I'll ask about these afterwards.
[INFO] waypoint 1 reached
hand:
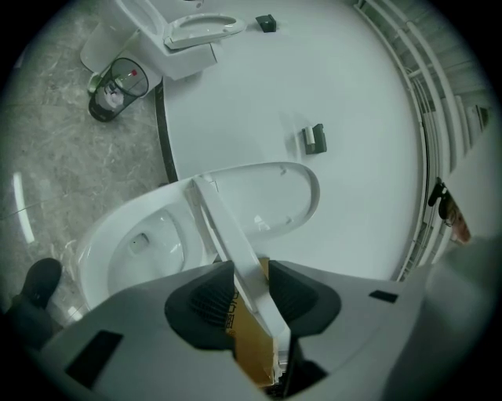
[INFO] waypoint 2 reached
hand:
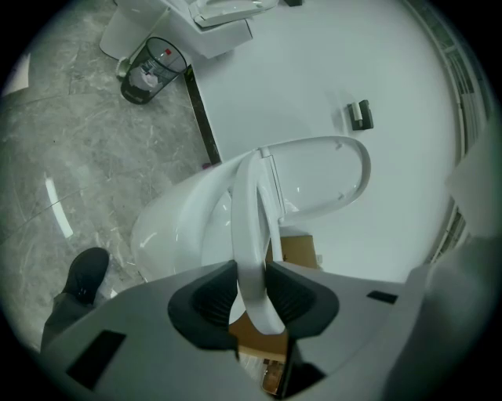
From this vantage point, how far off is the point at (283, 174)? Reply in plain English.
528 mm from the camera.
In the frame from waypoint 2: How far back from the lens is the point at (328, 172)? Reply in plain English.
Depth: 501 mm.
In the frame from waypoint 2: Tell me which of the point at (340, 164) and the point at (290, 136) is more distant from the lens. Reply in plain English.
The point at (290, 136) lies farther out.
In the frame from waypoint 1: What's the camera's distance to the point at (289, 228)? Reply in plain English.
612 mm from the camera.
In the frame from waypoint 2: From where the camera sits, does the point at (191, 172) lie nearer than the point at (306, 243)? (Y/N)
Y.
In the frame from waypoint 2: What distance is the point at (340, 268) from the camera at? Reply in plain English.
It's roughly 960 mm from the lens.
